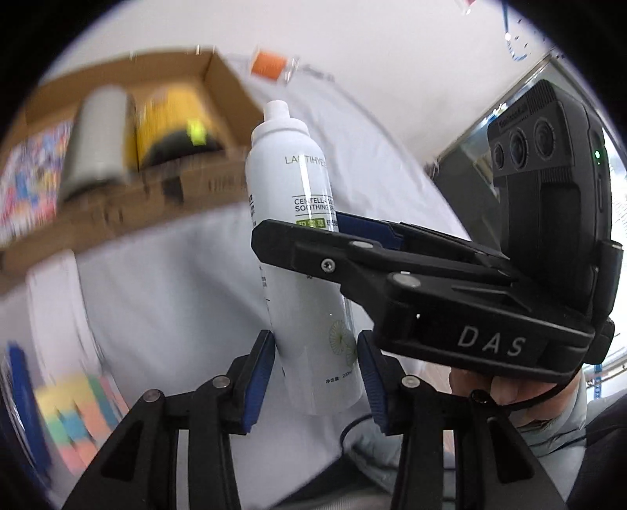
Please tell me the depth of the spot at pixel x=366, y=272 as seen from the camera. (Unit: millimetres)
Roughly 74 millimetres
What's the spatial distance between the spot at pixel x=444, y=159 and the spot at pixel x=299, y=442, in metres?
Roughly 2.207 metres
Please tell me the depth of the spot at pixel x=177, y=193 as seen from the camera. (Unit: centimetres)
Roughly 18.2 centimetres
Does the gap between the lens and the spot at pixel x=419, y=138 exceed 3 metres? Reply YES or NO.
NO
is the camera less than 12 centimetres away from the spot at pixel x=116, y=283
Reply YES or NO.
NO
